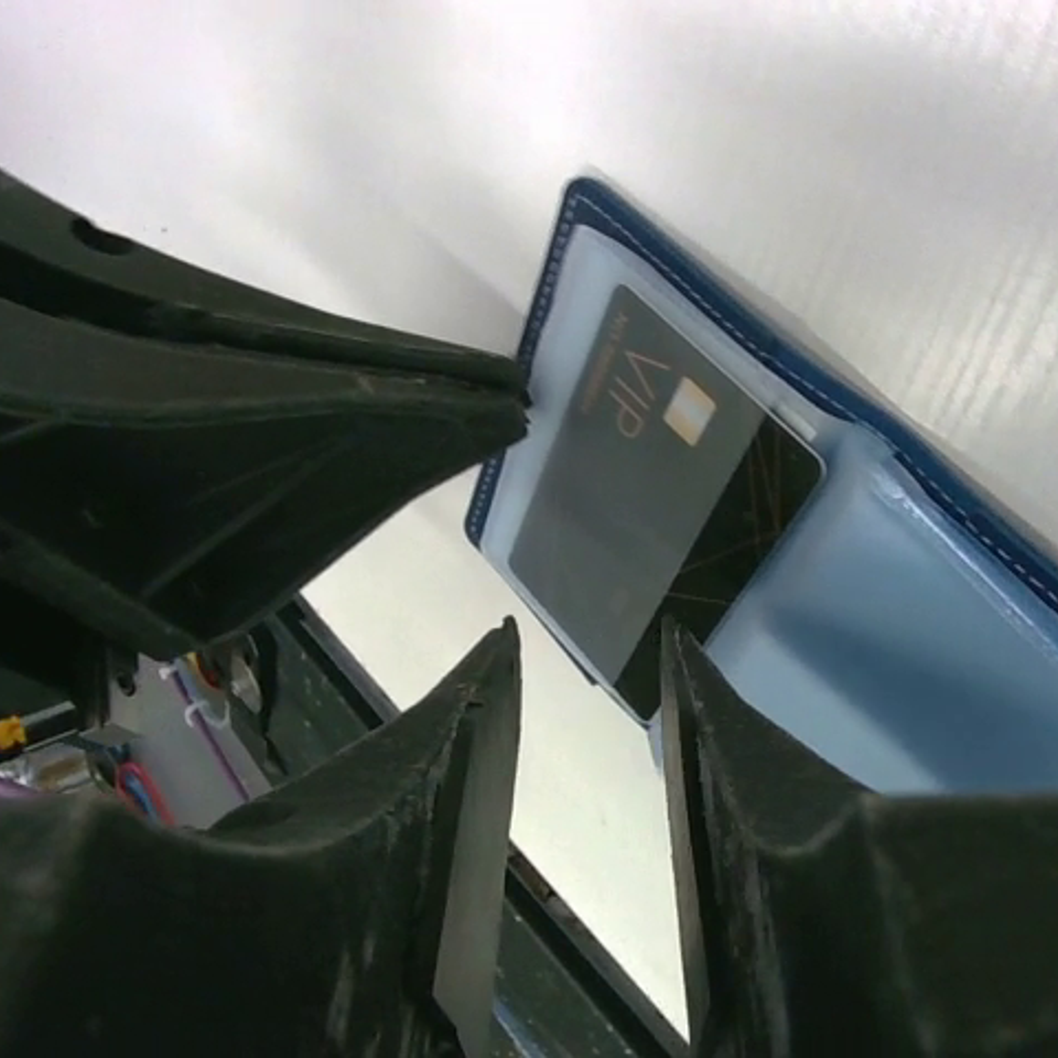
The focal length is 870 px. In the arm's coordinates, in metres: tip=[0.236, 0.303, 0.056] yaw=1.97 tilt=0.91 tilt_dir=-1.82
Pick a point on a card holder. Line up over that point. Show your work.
Card holder: at (907, 629)
Going straight down, the gripper lands at: (706, 593)
Error right in the image ≈ 0.042 m
Error up in the image ≈ 0.007 m, ignoring height (the point only appears below the landing spot because of the viewpoint)
Image right, in the arm's axes = (cos(yaw), sin(yaw)) = (cos(1.97), sin(1.97)) = (-0.389, 0.921)
Image up, in the arm's axes = (-sin(yaw), cos(yaw)) = (-0.921, -0.389)
Move = error right × image right + error up × image up = 0.042 × (-0.389, 0.921) + 0.007 × (-0.921, -0.389) = (-0.023, 0.036) m
Goal = tip + move = (0.236, 0.303) + (-0.023, 0.036) = (0.213, 0.339) m
Distance to move = √((-0.023)² + 0.036²) = 0.043 m
Lined up to begin with (within 0.02 m)? 0.043 ≥ 0.02, so no
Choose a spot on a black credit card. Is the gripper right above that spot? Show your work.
Black credit card: at (671, 486)
Going straight down, the gripper lands at: (706, 593)
Error right in the image ≈ -0.009 m
Error up in the image ≈ 0.020 m
Image right, in the arm's axes = (cos(yaw), sin(yaw)) = (cos(1.97), sin(1.97)) = (-0.389, 0.921)
Image up, in the arm's axes = (-sin(yaw), cos(yaw)) = (-0.921, -0.389)
Move = error right × image right + error up × image up = -0.009 × (-0.389, 0.921) + 0.020 × (-0.921, -0.389) = (-0.015, -0.016) m
Goal = tip + move = (0.236, 0.303) + (-0.015, -0.016) = (0.221, 0.287) m
Distance to move = √((-0.015)² + (-0.016)²) = 0.022 m
Lined up (within 0.02 m)? 0.022 ≥ 0.02, so no
